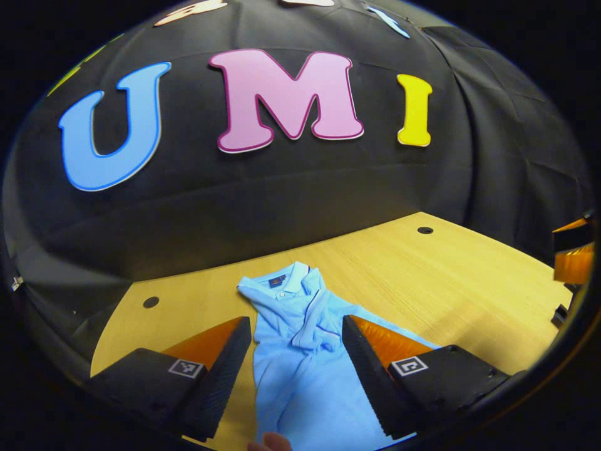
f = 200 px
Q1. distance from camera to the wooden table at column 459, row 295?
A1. ~10.5 inches.

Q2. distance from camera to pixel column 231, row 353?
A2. ~3.3 inches.

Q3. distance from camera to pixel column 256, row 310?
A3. ~14.0 inches.

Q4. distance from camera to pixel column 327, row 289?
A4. ~14.8 inches.

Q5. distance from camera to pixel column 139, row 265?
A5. ~15.9 inches.

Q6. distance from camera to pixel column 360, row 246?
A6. ~20.5 inches.

